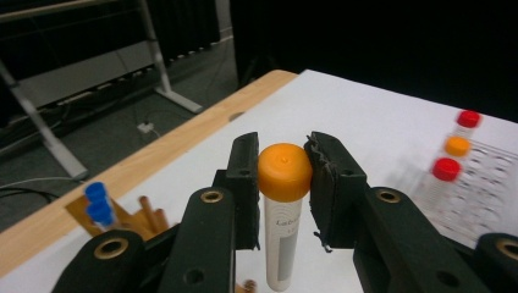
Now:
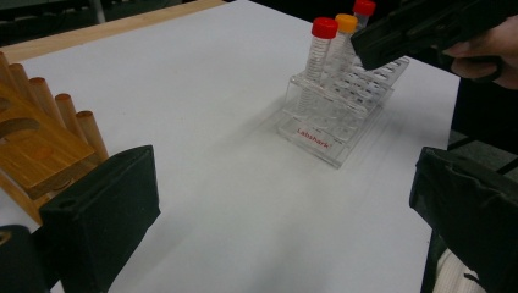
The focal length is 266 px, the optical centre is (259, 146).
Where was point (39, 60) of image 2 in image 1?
[160, 175]
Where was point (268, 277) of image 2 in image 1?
out of view
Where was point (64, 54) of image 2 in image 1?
[176, 165]
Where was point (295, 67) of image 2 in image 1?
[381, 152]
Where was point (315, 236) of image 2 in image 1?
out of view
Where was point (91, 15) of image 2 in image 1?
[155, 76]
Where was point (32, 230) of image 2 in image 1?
out of view
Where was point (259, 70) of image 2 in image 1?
hidden
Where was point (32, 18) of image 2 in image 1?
[110, 86]
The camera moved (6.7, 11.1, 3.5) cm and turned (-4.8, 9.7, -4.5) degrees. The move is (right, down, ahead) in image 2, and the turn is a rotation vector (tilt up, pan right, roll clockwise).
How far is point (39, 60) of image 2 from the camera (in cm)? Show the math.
In image 1: (160, 175)
Lens distortion: small
Corrected for the turn = (160, 175) rotated by (4.8, -9.7, 4.5) degrees = (104, 144)
Shift in y = 144 - 60 = 84 px
Pixels from centre = 144 - 146 = -2 px
Depth = (focal length · move down - pixels from centre · move ahead) / shift = (266 · 11.1 - (-2) · 3.5) / 84 = (2952.6 - (-7)) / 84 = 2959.6 / 84 = 35.2 cm
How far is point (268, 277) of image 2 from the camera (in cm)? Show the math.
In image 1: out of view, so can't triangulate
Depth by eye ≈ 19.0 cm
